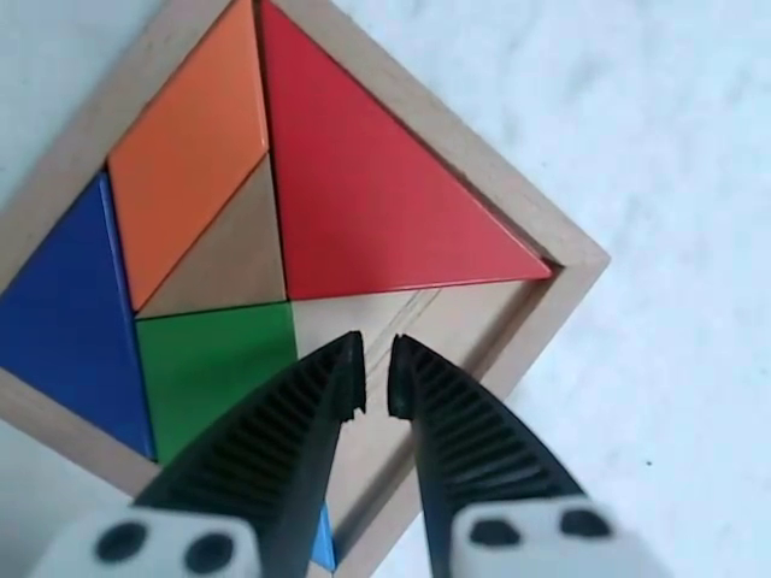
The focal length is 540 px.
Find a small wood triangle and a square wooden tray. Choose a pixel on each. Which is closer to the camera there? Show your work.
Small wood triangle: at (231, 267), depth: about 12.7 cm
Square wooden tray: at (494, 328), depth: about 14.9 cm
Compare the depths: 12.7 < 14.9
Answer: small wood triangle
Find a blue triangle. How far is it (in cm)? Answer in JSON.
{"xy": [68, 340], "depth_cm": 12.3}
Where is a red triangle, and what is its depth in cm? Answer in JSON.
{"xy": [378, 219], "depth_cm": 13.3}
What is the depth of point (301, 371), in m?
0.113
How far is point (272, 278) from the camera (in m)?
0.129
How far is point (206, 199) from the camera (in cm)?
12.5
